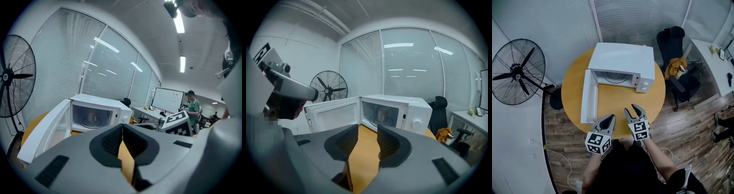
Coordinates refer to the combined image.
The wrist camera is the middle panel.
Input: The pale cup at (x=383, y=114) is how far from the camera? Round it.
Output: 42 centimeters
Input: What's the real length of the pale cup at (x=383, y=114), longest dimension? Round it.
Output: 11 centimeters
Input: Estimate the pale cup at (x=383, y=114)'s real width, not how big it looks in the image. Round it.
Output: 8 centimeters
